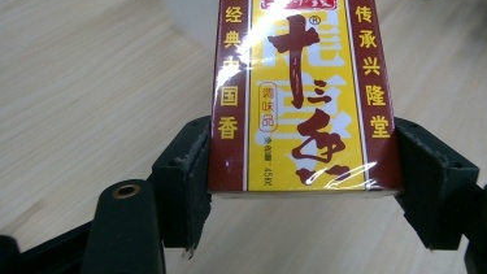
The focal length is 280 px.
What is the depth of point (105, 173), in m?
0.19
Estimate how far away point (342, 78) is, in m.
0.08
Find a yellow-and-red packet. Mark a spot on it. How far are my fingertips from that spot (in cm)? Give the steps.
Where the fingertips would meet: pixel (300, 134), depth ~ 11.2 cm
Yellow-and-red packet: pixel (304, 134), depth ~ 7.7 cm
Forward = object depth - fingertip depth = 7.7 - 11.2 = -3.5 cm
Right of the fingertips ~ -0.2 cm
Down from the fingertips ~ -0.2 cm
Total distance = sqrt(forward**2 + right**2 + down**2) = sqrt((-3.5)**2 + (-0.2)**2 + (-0.2)**2) = 3.5 cm
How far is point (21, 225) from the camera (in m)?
0.17
